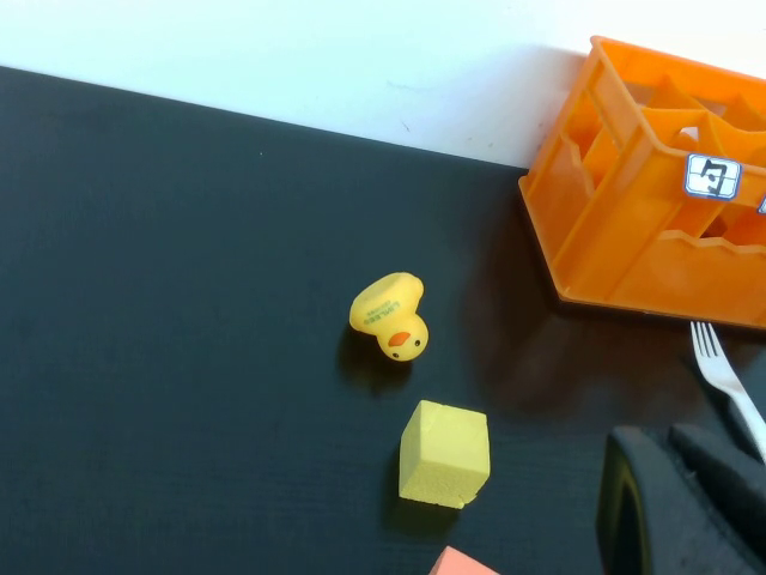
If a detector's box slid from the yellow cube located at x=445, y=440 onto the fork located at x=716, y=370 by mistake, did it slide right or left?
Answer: right
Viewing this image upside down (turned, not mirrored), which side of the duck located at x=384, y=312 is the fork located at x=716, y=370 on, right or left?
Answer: left
